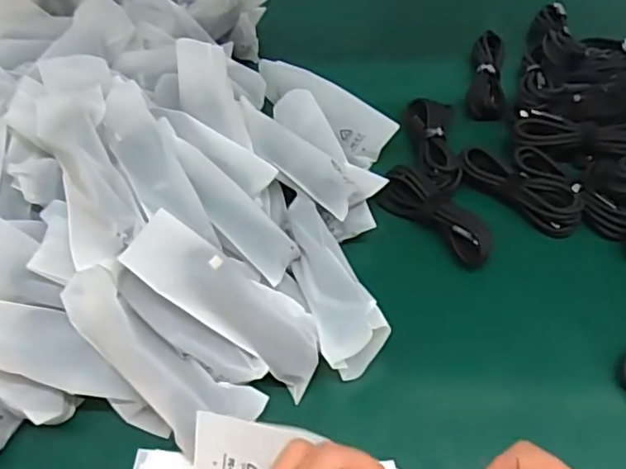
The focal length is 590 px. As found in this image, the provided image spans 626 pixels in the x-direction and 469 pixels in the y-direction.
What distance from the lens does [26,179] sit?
0.429 m

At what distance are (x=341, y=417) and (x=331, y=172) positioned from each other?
0.591 feet

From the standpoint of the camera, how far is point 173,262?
0.374 meters

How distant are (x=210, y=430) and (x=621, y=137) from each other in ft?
1.269

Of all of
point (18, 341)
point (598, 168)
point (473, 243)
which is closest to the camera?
point (18, 341)

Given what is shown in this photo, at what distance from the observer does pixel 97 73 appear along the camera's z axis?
0.483 metres

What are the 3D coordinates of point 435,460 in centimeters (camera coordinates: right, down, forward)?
(7.9, 14.5, 37.7)

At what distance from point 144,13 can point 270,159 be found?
0.220 metres

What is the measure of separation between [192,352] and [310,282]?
3.84 inches

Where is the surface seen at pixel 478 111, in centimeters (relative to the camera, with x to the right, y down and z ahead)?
(15.2, -11.2, 53.9)

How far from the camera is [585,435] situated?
37.3cm

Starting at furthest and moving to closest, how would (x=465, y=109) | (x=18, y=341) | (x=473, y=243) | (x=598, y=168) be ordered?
(x=465, y=109)
(x=598, y=168)
(x=473, y=243)
(x=18, y=341)

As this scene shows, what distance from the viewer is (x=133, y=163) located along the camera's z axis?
16.45 inches

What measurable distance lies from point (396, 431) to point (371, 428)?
17 mm

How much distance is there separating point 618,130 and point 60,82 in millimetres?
452

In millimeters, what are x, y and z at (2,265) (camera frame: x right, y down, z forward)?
(-207, 21, 393)

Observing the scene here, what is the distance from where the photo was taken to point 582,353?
40.6 cm

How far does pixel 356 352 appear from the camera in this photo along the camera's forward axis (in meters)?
0.396

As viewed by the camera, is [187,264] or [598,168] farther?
[598,168]

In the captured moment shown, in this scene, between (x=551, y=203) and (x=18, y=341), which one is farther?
(x=551, y=203)

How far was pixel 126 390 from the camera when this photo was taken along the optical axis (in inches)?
15.26

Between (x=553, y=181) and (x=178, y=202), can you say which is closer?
(x=178, y=202)

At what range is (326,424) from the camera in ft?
1.302
